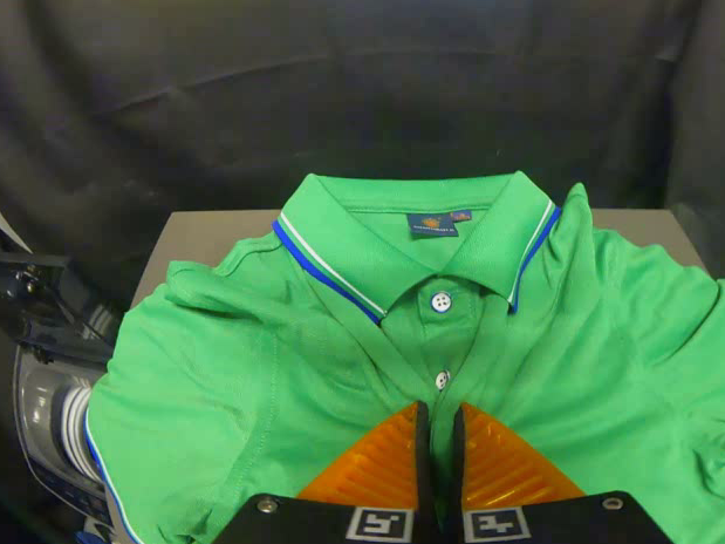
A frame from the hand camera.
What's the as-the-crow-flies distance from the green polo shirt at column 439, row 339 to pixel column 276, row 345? 82 millimetres
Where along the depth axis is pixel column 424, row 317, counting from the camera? 192 millimetres
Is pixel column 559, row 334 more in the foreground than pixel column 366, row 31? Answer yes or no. Yes
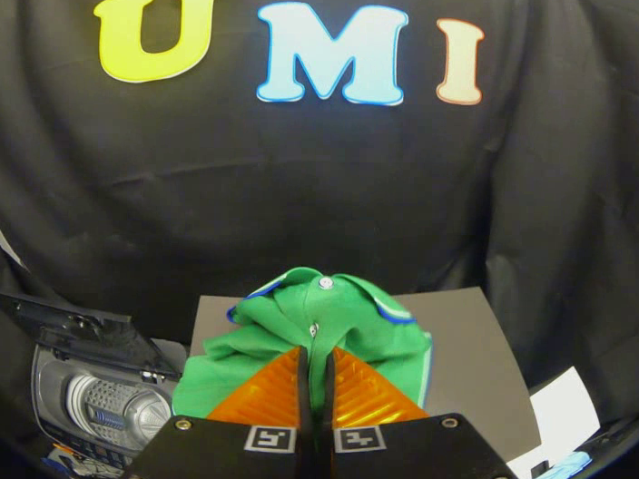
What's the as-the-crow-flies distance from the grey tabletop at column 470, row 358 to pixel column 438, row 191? 681 millimetres
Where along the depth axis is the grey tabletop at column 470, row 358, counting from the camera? 303 millimetres
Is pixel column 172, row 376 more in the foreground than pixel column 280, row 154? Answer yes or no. Yes
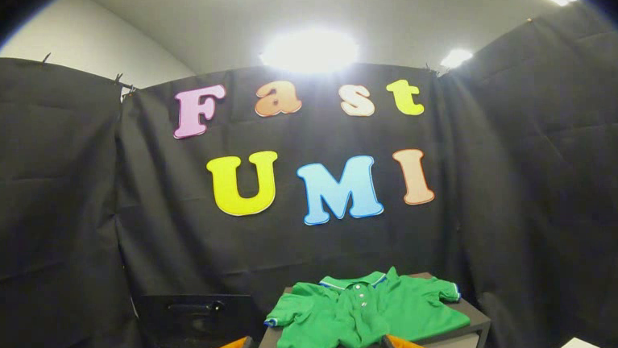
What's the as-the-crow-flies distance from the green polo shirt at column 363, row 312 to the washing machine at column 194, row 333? 500 millimetres
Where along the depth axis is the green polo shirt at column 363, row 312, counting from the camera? 378 millimetres
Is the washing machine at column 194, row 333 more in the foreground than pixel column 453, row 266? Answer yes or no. Yes
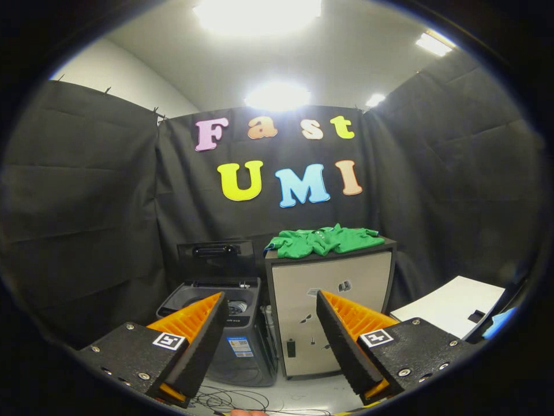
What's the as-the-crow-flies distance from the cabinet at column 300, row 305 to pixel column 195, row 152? 1275 millimetres
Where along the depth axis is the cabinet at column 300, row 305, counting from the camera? 475 millimetres
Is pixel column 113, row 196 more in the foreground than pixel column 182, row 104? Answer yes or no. Yes
